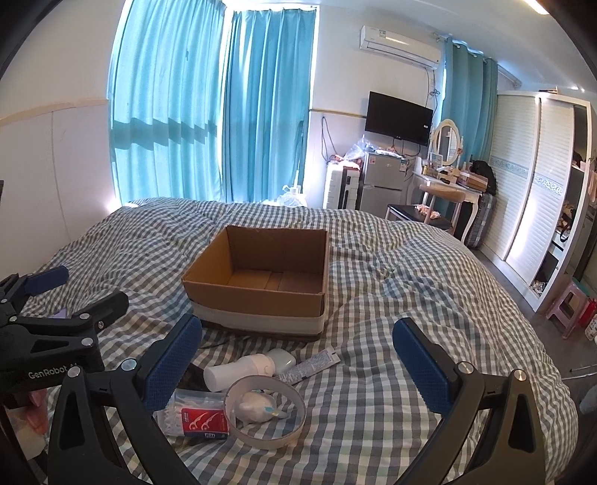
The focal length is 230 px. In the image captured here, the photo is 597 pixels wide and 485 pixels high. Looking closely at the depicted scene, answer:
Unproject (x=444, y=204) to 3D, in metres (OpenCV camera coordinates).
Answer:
(1.700, -0.543, 2.259)

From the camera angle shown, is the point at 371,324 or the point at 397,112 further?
the point at 397,112

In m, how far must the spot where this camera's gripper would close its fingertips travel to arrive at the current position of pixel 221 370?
0.179

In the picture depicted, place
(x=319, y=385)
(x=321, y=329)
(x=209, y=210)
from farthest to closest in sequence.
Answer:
(x=209, y=210)
(x=321, y=329)
(x=319, y=385)

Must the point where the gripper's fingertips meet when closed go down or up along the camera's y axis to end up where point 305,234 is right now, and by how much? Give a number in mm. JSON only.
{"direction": "up", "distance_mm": 69}

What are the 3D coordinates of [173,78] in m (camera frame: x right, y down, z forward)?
(-0.843, -1.169, 1.054)

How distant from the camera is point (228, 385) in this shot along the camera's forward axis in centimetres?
23.1

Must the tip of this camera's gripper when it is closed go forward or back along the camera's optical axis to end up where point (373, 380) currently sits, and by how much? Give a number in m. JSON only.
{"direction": "forward", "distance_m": 0.098}

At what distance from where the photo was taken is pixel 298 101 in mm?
2014

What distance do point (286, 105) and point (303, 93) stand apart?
8.99 inches

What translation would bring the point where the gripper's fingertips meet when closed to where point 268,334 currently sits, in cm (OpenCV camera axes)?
(-5.0, 9.8, 22.4)

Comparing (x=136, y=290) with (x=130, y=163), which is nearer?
(x=136, y=290)

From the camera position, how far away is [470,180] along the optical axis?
1.769 meters

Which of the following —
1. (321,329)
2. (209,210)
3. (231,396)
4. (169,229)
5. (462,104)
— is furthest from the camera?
(462,104)

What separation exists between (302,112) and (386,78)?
0.976 metres

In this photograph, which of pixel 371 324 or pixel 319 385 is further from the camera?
pixel 371 324

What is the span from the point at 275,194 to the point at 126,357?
2402 millimetres

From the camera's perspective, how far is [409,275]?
18.47 inches

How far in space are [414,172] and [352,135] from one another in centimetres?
74.6

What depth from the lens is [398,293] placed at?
1.319 ft

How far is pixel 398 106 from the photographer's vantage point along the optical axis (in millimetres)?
1805

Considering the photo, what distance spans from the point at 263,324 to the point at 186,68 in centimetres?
183.6

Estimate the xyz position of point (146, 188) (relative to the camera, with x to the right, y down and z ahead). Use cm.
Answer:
(-92.2, -37.6, 114.2)

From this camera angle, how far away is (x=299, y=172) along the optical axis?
2.354 meters

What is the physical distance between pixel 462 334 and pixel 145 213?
0.836m

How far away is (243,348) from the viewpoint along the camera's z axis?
0.350 metres

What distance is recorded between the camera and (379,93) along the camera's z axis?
180.7 cm
